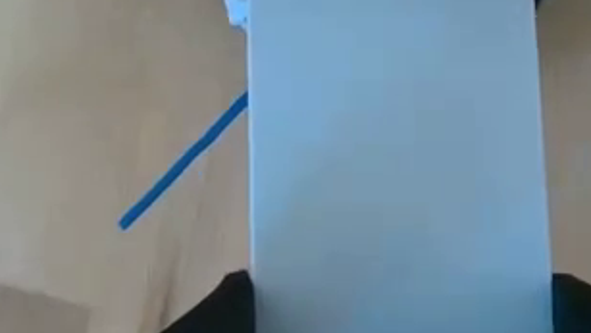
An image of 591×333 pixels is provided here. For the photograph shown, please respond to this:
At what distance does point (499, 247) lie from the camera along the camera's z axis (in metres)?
0.09

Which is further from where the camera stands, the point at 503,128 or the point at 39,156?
the point at 39,156

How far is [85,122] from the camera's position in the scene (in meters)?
0.19

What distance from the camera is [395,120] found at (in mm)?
99

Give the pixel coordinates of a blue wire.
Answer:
(183,162)

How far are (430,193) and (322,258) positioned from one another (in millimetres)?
20

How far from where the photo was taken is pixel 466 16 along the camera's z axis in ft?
0.33

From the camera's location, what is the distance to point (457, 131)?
0.10 metres

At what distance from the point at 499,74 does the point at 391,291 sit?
1.54 inches

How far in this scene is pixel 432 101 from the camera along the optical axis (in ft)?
0.33

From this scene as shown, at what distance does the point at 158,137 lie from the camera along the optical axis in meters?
0.18

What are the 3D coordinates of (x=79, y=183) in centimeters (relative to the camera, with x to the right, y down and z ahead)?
(-6.1, 0.5, 18.4)

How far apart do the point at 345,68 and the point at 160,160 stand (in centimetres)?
9.2

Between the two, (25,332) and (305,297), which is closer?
(305,297)

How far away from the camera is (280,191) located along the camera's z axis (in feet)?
0.32

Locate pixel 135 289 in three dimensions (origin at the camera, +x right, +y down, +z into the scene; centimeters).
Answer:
(-4.3, 3.4, 17.1)

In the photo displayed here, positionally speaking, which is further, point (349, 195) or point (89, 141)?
point (89, 141)
